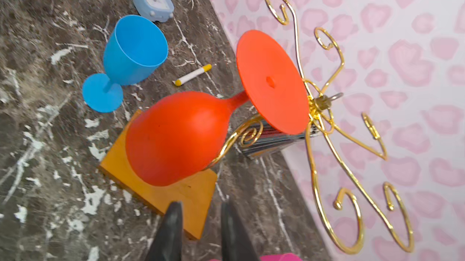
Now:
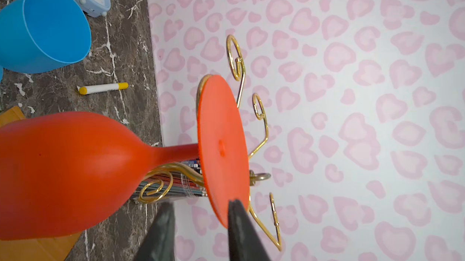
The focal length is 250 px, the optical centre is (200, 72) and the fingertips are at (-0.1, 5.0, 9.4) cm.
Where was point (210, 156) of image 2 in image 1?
[258, 91]
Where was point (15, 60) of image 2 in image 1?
[126, 77]
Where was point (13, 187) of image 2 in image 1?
[152, 150]
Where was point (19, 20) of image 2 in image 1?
[117, 49]
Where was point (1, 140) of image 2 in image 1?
[136, 126]
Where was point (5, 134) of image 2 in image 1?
[136, 123]
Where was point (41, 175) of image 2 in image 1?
[163, 137]
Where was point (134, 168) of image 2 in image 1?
[218, 117]
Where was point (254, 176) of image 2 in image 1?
[328, 98]
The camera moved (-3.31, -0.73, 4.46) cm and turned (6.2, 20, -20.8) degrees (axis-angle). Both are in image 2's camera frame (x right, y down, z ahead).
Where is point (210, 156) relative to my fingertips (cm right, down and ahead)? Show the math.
Same point in image 1: (258, 91)
Lens distortion: small
Without the rotation = (258, 91) rotated by (-6.2, -20, 20.8) degrees = (156, 121)
Shift in x = 156 − 210 = -54 px
Pixels from centre = 156 − 200 = -44 px
Depth = (focal length × move right − pixels from centre × move ahead) ÷ shift = (250 × (-3.31) − (-44) × 4.46) ÷ (-54) = (-827.5 − (-196.24)) ÷ (-54) = -631.26 ÷ (-54) = 11.7 cm
Right of the camera ≈ 0.5 cm
Down from the camera ≈ 3.7 cm
Offset = (right, down, depth) − fingertips = (0.5, 3.7, 11.7) − (-0.1, 5.0, 9.4) = (0.6, -1.3, 2.3) cm
Between the fingers? no
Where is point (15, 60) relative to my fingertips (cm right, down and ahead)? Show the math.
Same point in image 1: (126, 77)
Lens distortion: small
Without the rotation = (126, 77) rotated by (-6.2, -20, 20.8) degrees = (15, 58)
Shift in y = 58 − 60 = -2 px, too small to triangulate
Estimated depth ≈ 25.9 cm
Right of the camera = (x − centre x) × depth ÷ focal length = (15 − 200) × 25.9 ÷ 250 = -19.2 cm
Down from the camera = (y − centre y) × depth ÷ focal length = (60 − 72) × 25.9 ÷ 250 = -1.2 cm
Offset = (right, down, depth) − fingertips = (-19.2, -1.2, 25.9) − (-0.1, 5.0, 9.4) = (-19.1, -6.2, 16.5) cm
Between the fingers? no
